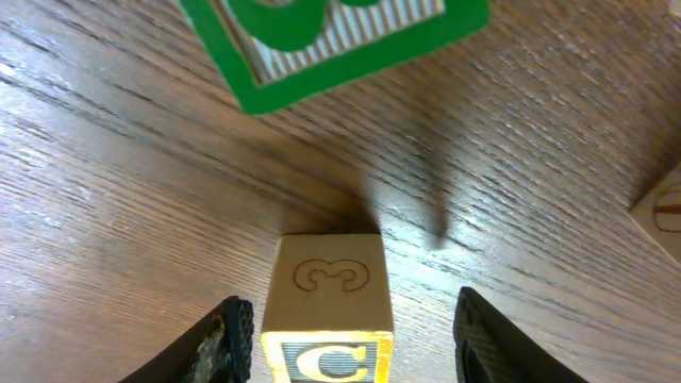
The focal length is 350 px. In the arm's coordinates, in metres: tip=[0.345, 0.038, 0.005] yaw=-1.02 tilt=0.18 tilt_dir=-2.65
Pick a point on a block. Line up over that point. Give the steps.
Block: pixel (327, 322)
Spot straight below the gripper: (338, 314)
Error right in the image ~ -0.002 m
Error up in the image ~ 0.018 m, ignoring height (the point only appears below the landing spot because of the viewpoint)
Image right, in the arm's axes = (cos(yaw), sin(yaw)) = (cos(-1.02), sin(-1.02)) = (0.523, -0.852)
Image up, in the arm's axes = (-sin(yaw), cos(yaw)) = (0.852, 0.523)
Move = error right * image right + error up * image up = -0.002 * (0.523, -0.852) + 0.018 * (0.852, 0.523) = (0.014, 0.011) m
Goal = tip + move = (0.345, 0.038) + (0.014, 0.011) = (0.359, 0.049) m
Distance to move = sqrt(0.014**2 + 0.011**2) = 0.018 m
Lined up to begin with (within 0.02 m)? 0.018 < 0.02, so yes
